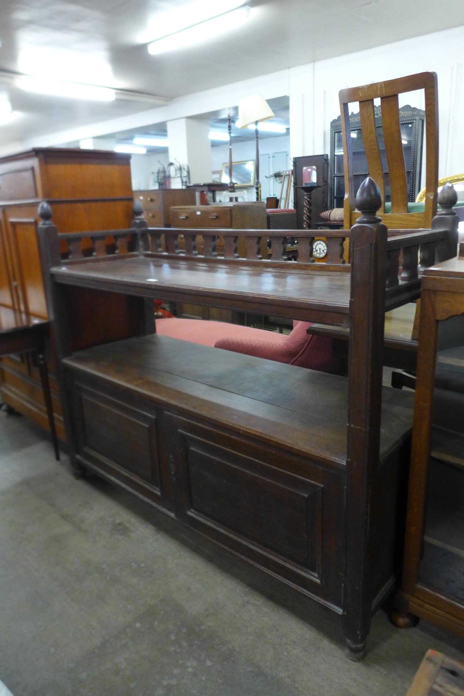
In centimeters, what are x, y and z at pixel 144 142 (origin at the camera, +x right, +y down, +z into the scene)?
(-242, -569, 1334)

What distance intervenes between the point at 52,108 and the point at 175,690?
355 inches

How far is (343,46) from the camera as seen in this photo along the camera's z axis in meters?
5.36

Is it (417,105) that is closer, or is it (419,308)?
(419,308)

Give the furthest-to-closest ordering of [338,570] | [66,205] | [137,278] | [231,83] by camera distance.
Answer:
1. [231,83]
2. [66,205]
3. [137,278]
4. [338,570]

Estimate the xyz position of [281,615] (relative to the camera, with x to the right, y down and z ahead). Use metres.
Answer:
(0.16, 0.86, 1.56)

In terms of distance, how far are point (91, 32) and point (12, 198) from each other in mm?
3052

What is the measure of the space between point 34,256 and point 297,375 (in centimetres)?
147

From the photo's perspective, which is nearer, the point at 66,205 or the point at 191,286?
the point at 191,286

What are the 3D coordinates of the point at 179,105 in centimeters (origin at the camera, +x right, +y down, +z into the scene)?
(-84, -391, 775)

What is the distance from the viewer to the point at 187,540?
1.94 metres

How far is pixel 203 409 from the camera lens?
1615 mm

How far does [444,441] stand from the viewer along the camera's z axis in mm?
1307

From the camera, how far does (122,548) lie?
6.28 feet

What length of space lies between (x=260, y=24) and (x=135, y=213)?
3178 mm

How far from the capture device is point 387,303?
117cm

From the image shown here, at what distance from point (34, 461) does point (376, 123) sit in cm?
515

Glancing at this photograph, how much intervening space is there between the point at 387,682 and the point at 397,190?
1790 millimetres

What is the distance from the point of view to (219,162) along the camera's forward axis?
1506 centimetres

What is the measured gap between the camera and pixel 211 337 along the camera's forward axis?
126 inches

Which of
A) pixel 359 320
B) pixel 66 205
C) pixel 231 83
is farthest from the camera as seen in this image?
pixel 231 83

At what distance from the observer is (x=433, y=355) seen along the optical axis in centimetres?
121

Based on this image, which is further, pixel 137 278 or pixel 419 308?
pixel 137 278
